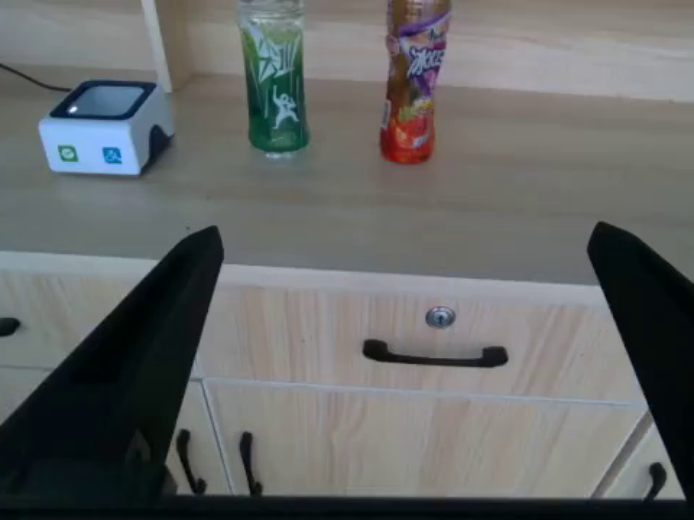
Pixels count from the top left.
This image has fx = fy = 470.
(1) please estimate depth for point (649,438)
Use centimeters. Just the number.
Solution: 40.2
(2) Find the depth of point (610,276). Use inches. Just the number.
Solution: 4.3
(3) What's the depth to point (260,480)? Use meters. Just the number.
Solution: 0.465
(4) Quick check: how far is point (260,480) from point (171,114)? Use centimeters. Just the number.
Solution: 37.3
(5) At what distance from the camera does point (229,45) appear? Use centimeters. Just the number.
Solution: 66.4
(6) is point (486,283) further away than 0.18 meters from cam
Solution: yes
